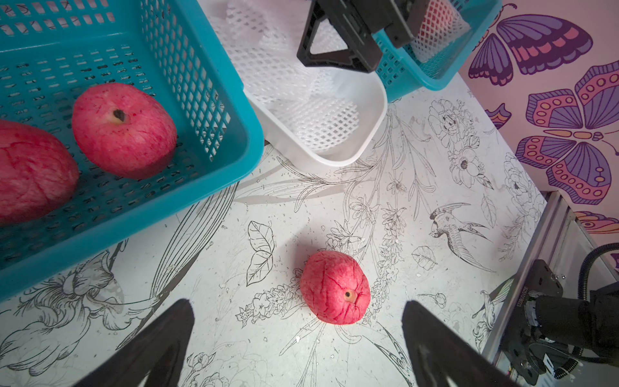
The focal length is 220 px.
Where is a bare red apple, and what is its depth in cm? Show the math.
Location: (335, 291)
Opposite edges: (301, 276), (370, 300)
Apparent size = sqrt((370 - 301)^2 + (300 - 276)^2) = 73 px
Actual size ≈ 7.3 cm
Depth = focal length * actual size / apparent size = 220 * 7.3 / 73 = 22.0 cm
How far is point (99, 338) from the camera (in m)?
0.19
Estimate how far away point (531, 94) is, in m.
0.46
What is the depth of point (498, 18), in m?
0.44
